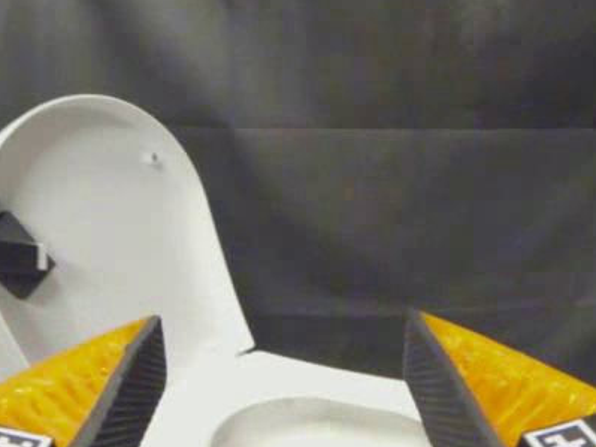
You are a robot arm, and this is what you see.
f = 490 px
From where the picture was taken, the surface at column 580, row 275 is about 784 mm away.
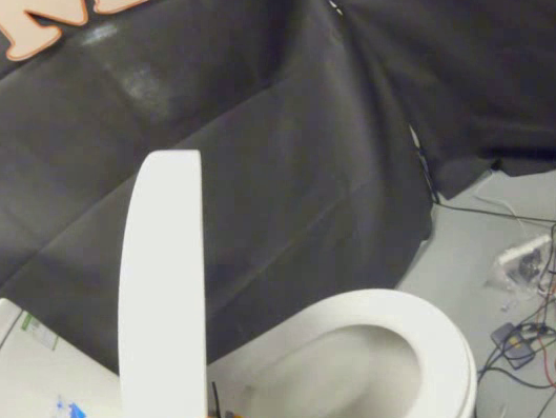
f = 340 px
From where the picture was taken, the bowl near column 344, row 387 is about 426 mm away.
